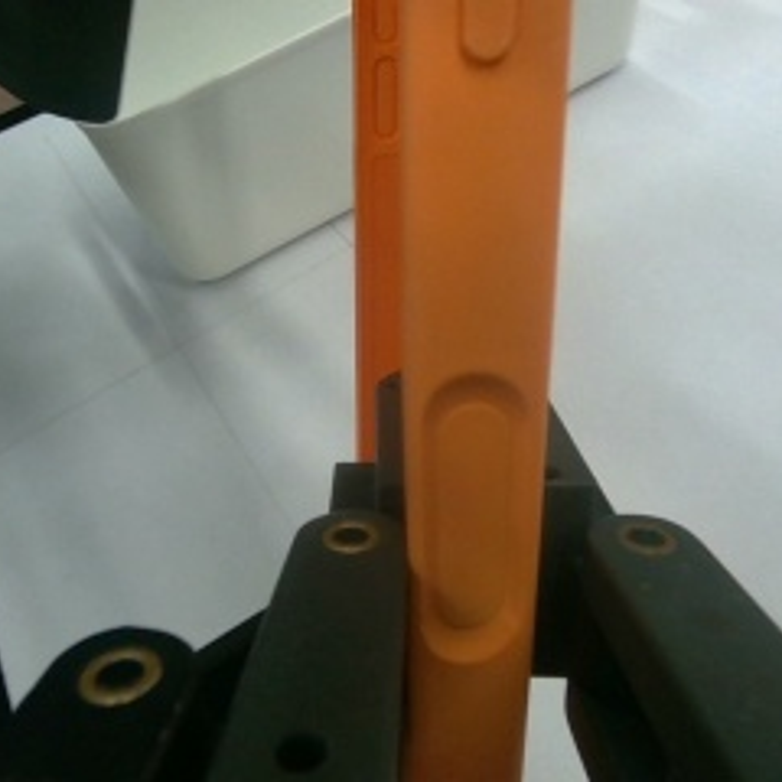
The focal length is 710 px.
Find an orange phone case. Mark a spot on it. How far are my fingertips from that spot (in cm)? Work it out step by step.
Where the fingertips would meet: at (442, 431), depth: about 11.2 cm
Orange phone case: at (487, 47), depth: about 5.3 cm
Forward = object depth - fingertip depth = 5.3 - 11.2 = -5.9 cm
Right of the fingertips: about -0.1 cm
Down from the fingertips: about -3.2 cm
Straight-line distance = sqrt(forward^2 + right^2 + down^2) = sqrt((-5.9)^2 + (-0.1)^2 + (-3.2)^2) = 6.7 cm
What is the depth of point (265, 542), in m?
0.254
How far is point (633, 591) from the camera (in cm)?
6.3
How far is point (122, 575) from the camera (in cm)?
25.8
